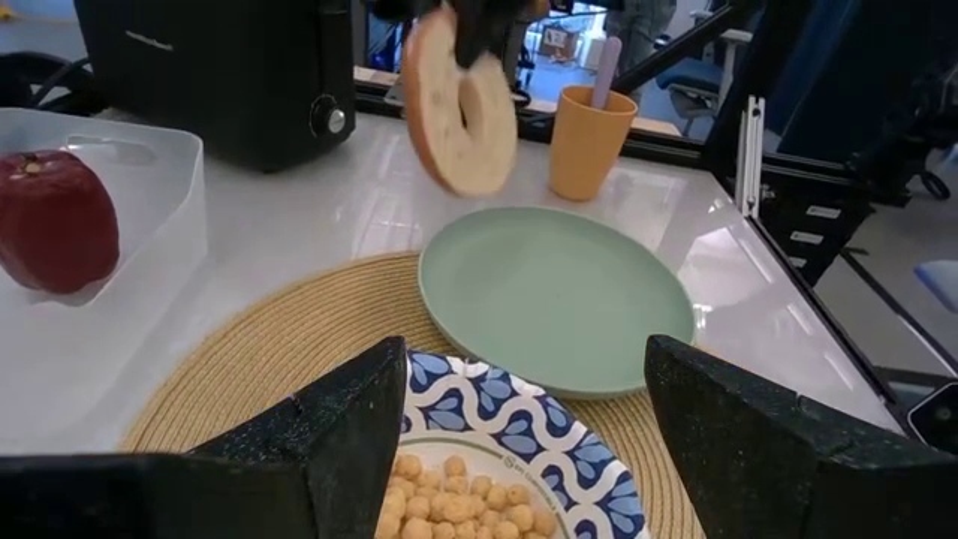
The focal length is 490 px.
### Is the bowl located at (481, 416) less than 20cm away from the gripper tips or not?
Yes.

